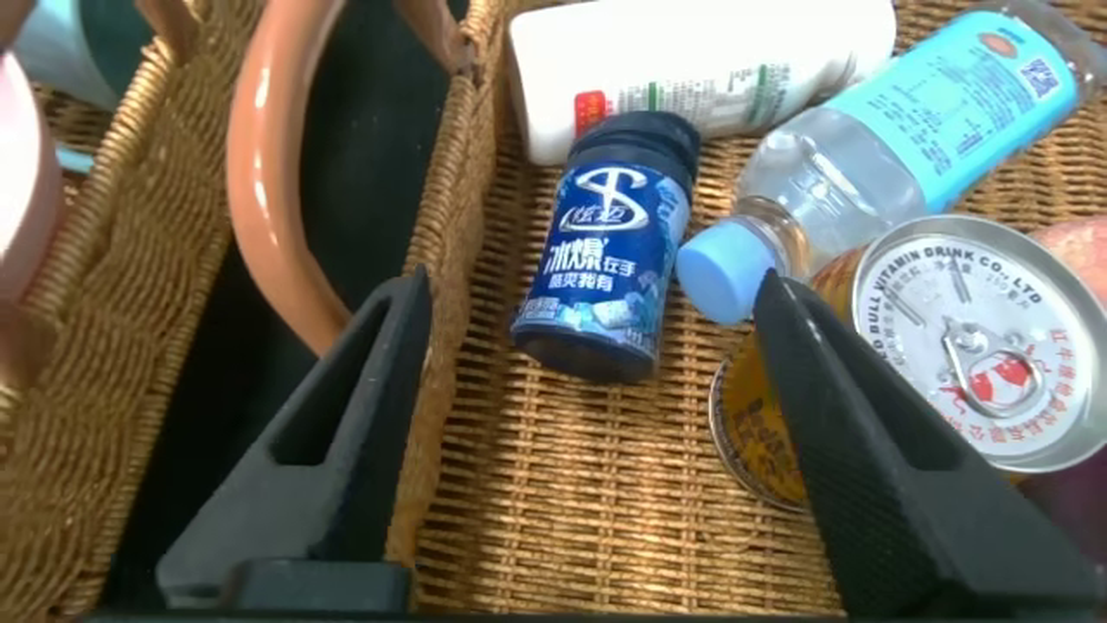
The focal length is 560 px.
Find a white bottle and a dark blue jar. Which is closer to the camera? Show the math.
White bottle: pixel (720, 61), depth ~ 20.5 cm
Dark blue jar: pixel (585, 327), depth ~ 16.9 cm
Comparison: 16.9 < 20.5
Closer: dark blue jar
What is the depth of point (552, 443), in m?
0.205
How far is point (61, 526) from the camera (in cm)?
16.5
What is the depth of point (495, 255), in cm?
22.6
